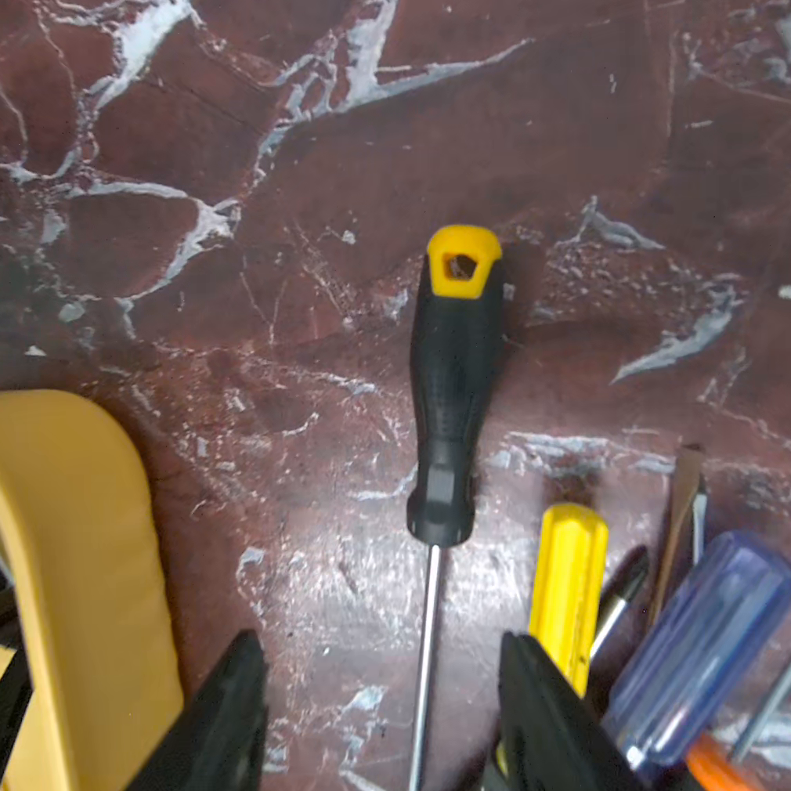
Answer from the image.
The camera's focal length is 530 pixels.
[request] Check whether the end effector's approach axis comes within 3 cm of the yellow-handled screwdriver at x=566, y=590.
A) No B) Yes
[reply] A
